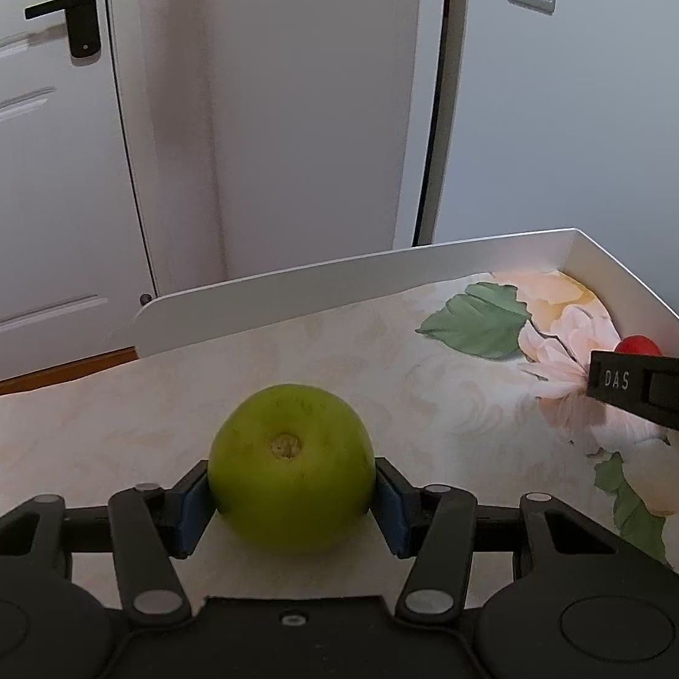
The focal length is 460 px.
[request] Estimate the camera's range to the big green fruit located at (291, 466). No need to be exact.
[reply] approximately 12 centimetres
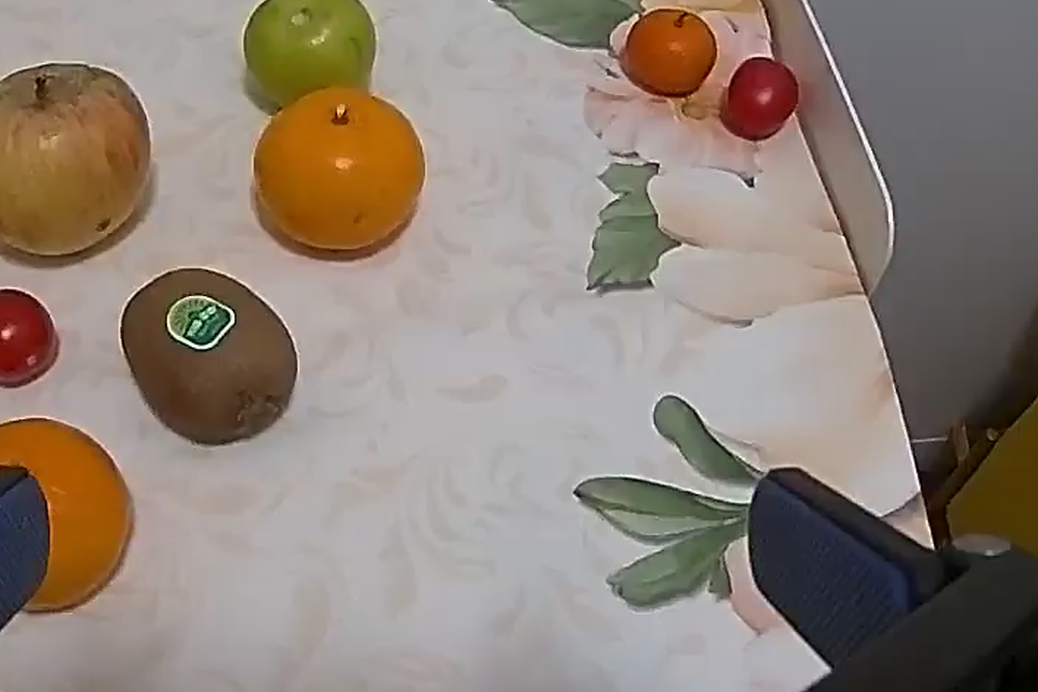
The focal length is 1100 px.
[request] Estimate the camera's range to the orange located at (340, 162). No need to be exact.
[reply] approximately 38 centimetres
